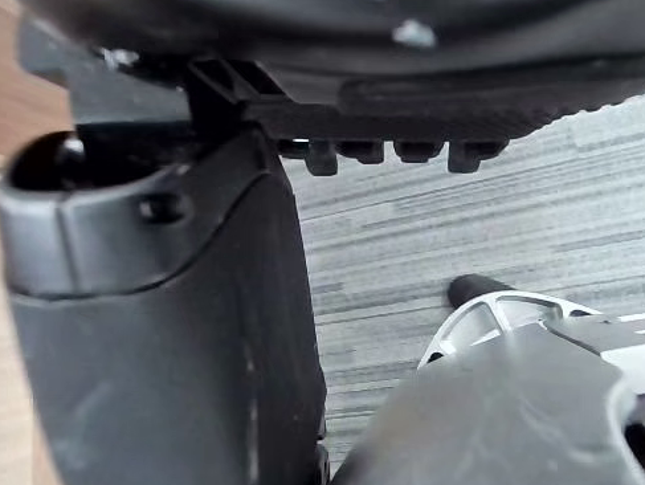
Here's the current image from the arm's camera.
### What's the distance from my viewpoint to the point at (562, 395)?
4.5 cm.

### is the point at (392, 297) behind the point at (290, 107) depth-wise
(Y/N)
Y.

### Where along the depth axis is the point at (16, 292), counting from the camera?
4.8 cm.

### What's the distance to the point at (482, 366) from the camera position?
6.2 cm.

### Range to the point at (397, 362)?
60.7 cm.

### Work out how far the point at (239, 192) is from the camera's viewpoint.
5.8 cm.

